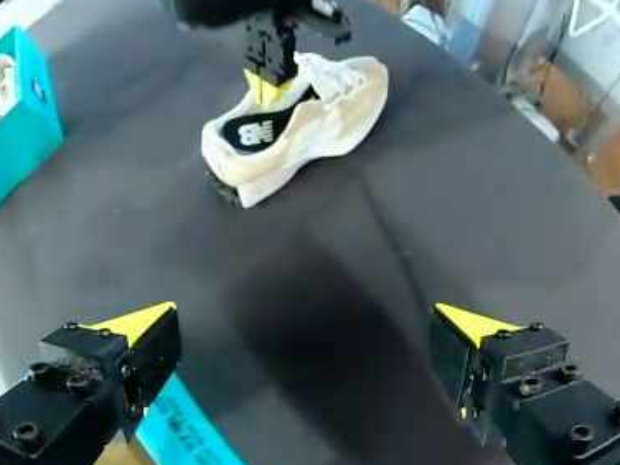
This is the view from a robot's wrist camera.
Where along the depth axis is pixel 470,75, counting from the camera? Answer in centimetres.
Roughly 50.3 cm.

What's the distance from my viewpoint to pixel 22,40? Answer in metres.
Looks like 0.480 m.

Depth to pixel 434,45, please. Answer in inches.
About 20.8 in from the camera.

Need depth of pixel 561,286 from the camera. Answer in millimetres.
Roughly 392 mm.

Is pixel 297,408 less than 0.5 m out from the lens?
Yes.

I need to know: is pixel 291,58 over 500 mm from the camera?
No.

